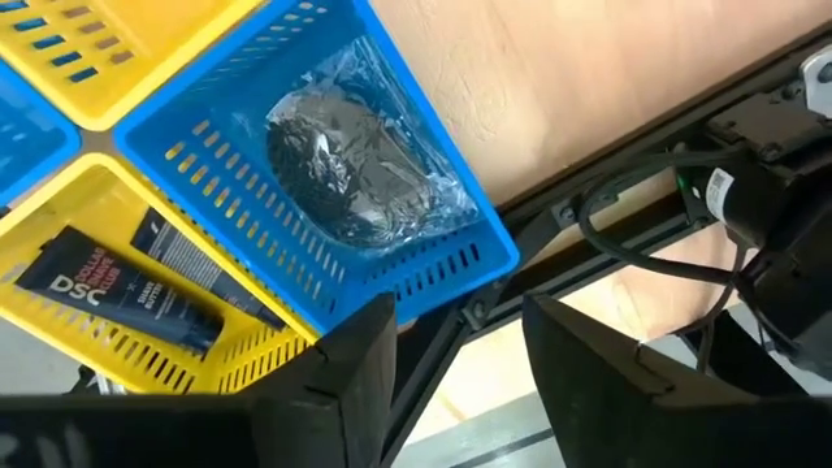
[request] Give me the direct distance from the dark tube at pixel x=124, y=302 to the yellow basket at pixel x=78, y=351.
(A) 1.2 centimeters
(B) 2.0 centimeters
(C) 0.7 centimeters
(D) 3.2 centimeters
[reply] D
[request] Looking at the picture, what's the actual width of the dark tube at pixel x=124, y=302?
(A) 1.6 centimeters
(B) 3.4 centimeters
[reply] B
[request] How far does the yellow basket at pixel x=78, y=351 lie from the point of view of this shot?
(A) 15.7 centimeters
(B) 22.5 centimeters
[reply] B
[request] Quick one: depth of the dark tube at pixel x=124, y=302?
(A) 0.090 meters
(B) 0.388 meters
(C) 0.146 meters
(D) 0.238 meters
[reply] D
